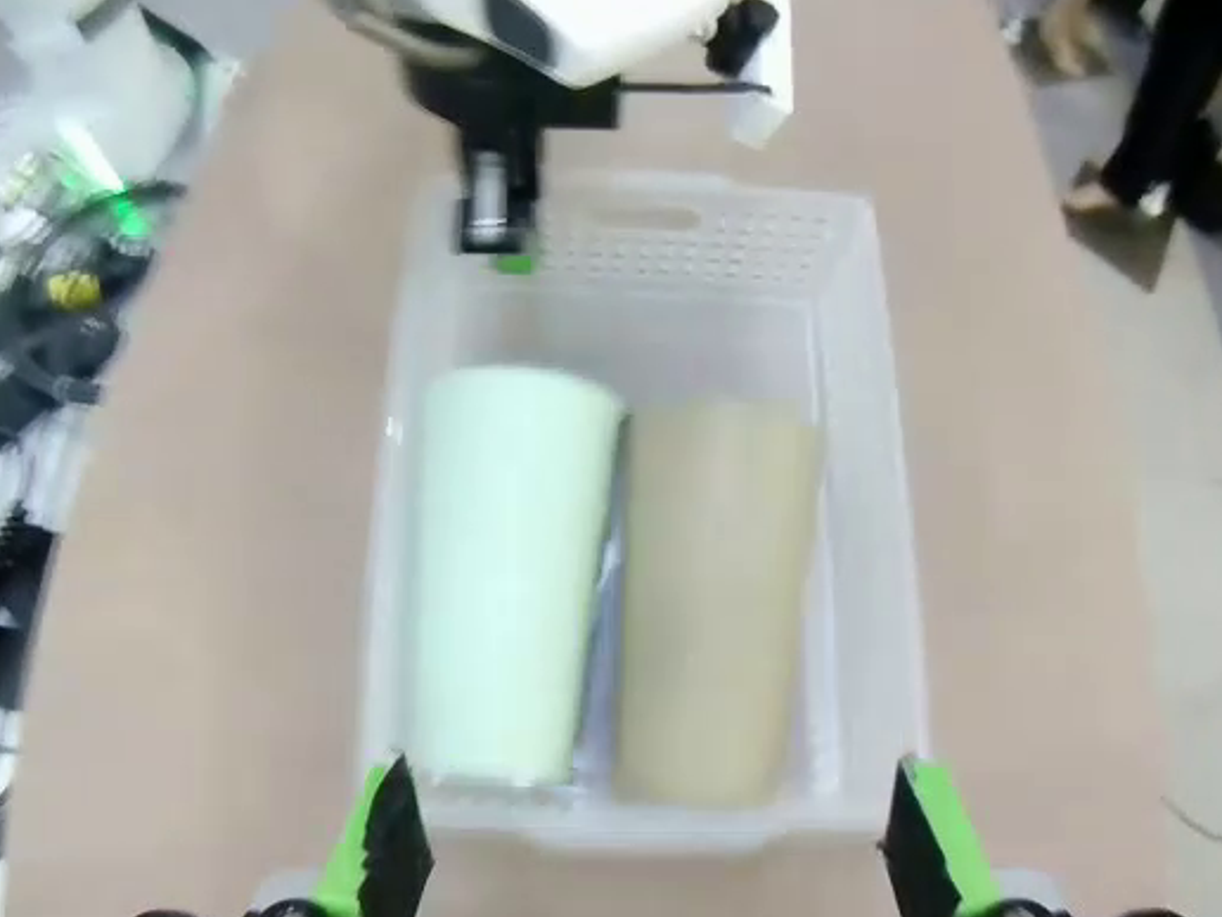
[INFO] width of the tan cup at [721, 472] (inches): 2.6
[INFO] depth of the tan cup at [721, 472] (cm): 31.8
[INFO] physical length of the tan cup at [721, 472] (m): 0.151
